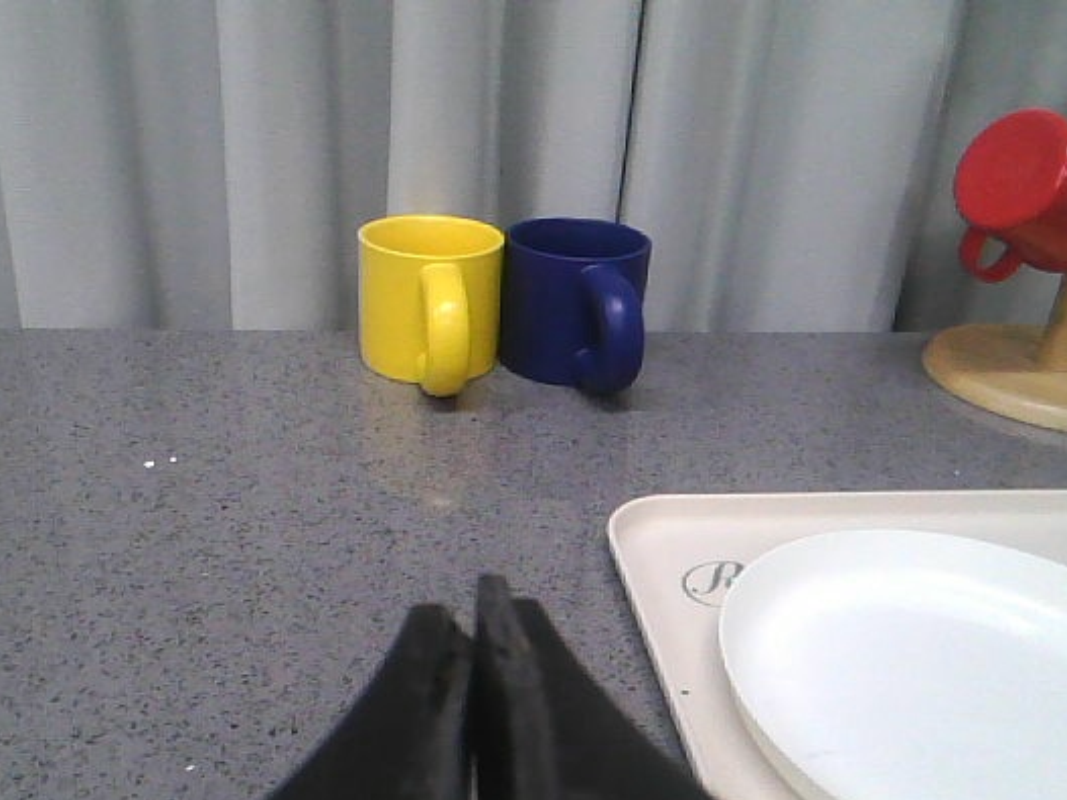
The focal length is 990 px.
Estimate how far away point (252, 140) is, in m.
0.610
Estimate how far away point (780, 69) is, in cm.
62.5
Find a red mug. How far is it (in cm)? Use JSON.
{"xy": [1037, 177], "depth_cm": 51.2}
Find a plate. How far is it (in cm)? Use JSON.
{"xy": [924, 677], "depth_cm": 37.4}
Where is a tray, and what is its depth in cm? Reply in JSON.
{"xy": [681, 547], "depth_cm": 44.8}
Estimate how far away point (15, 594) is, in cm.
40.5
